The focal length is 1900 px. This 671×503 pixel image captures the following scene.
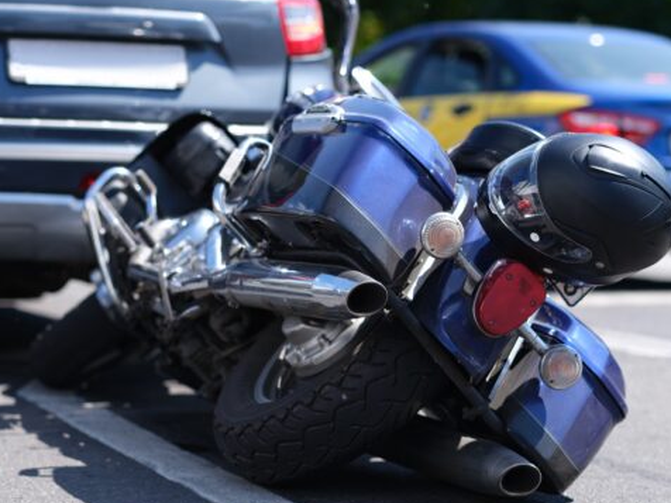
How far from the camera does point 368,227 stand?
4.53 meters

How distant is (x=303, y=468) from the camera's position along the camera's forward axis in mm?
4736

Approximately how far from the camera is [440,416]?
15.9 feet

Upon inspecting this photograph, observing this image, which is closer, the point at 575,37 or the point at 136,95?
the point at 136,95

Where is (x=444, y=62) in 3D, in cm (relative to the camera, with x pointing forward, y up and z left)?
(1169, 116, -67)

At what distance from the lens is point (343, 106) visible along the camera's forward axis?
15.8ft

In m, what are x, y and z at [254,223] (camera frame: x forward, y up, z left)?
(4.95, 0.07, 0.21)

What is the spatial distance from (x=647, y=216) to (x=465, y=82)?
7160 millimetres

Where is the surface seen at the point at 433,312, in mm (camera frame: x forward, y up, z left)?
(4485, -143, -231)

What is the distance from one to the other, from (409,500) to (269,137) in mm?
1307

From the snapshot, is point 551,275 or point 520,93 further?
point 520,93

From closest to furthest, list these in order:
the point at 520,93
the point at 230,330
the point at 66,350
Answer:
the point at 230,330 → the point at 66,350 → the point at 520,93

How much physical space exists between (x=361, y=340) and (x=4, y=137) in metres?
2.28

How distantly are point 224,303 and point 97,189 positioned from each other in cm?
98

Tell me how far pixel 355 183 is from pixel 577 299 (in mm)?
640

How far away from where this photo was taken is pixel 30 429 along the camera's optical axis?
5.81m

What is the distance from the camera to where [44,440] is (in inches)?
221

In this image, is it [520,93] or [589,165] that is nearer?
[589,165]

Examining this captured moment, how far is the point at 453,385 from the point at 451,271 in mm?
316

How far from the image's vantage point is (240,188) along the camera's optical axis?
5419 mm

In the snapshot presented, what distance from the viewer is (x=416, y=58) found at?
11.9 metres

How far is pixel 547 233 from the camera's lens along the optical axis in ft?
14.2

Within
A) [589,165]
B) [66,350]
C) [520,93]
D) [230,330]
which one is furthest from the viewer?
[520,93]
